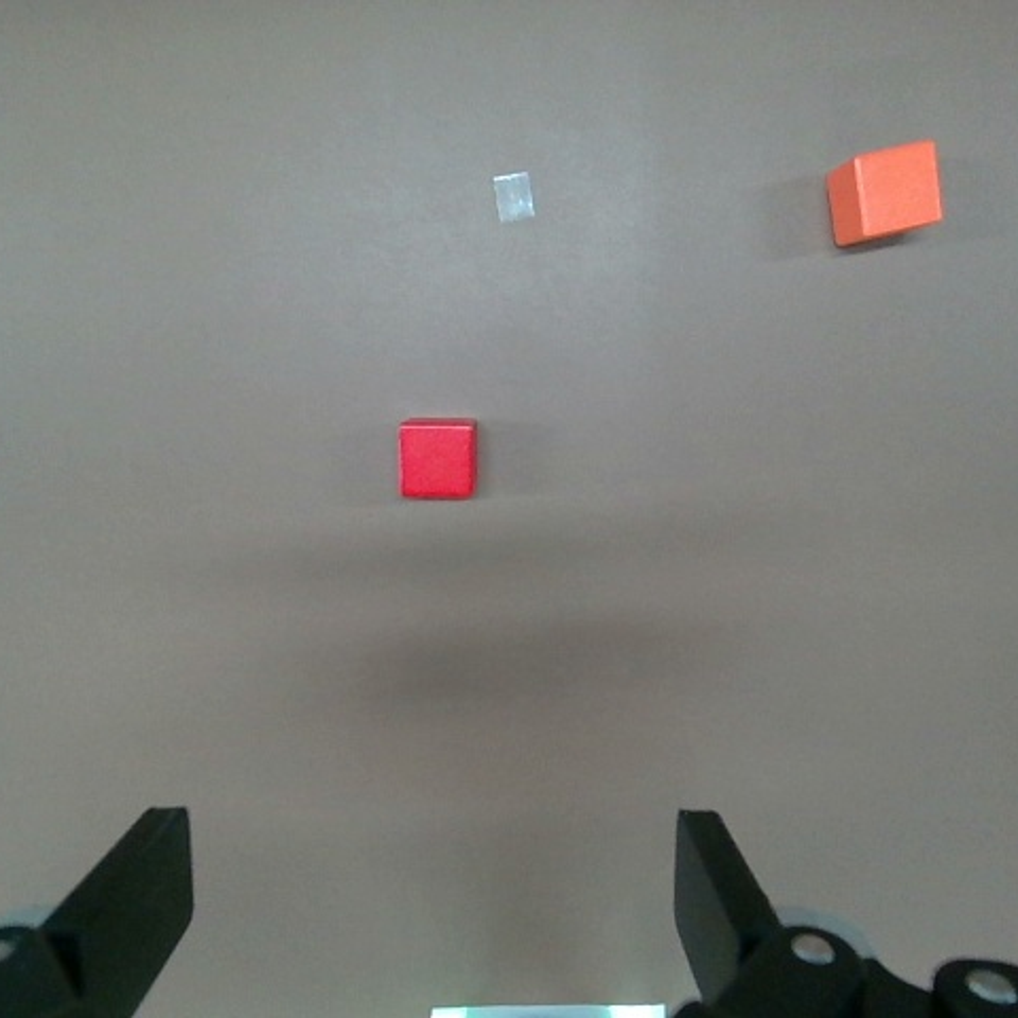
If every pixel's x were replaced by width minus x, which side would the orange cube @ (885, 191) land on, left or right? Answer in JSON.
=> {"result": "left"}
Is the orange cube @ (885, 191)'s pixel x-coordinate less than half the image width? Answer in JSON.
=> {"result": "no"}
